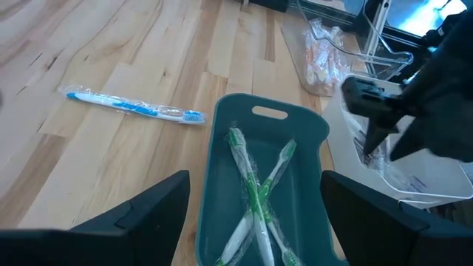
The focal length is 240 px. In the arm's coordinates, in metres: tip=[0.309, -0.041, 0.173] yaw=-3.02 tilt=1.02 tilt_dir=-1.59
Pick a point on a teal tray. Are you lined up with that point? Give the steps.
Teal tray: pixel (268, 131)
Going straight down, the gripper lands at: (208, 256)
Gap right in the image ≈ 0.068 m
Gap up in the image ≈ 0.156 m
Image right, in the arm's axes = (cos(yaw), sin(yaw)) = (cos(-3.02), sin(-3.02)) = (-0.993, -0.121)
Image up, in the arm's axes = (-sin(yaw), cos(yaw)) = (0.121, -0.993)
Move = gap right * image right + gap up * image up = 0.068 * (-0.993, -0.121) + 0.156 * (0.121, -0.993) = (-0.049, -0.163) m
Target = tip + move = (0.309, -0.041) + (-0.049, -0.163) = (0.260, -0.204) m
Length of the move = sqrt((-0.049)^2 + (-0.163)^2) = 0.170 m
Lined up (within 0.02 m)? 0.170 >= 0.02, so no
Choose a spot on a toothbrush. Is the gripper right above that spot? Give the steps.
Toothbrush: pixel (191, 117)
Going straight down, the gripper lands at: (208, 256)
Gap right in the image ≈ -0.040 m
Gap up in the image ≈ 0.172 m
Image right, in the arm's axes = (cos(yaw), sin(yaw)) = (cos(-3.02), sin(-3.02)) = (-0.993, -0.121)
Image up, in the arm's axes = (-sin(yaw), cos(yaw)) = (0.121, -0.993)
Move = gap right * image right + gap up * image up = -0.040 * (-0.993, -0.121) + 0.172 * (0.121, -0.993) = (0.061, -0.166) m
Target = tip + move = (0.309, -0.041) + (0.061, -0.166) = (0.370, -0.207) m
Length of the move = sqrt(0.061^2 + (-0.166)^2) = 0.177 m
Lined up (within 0.02 m)? 0.177 >= 0.02, so no
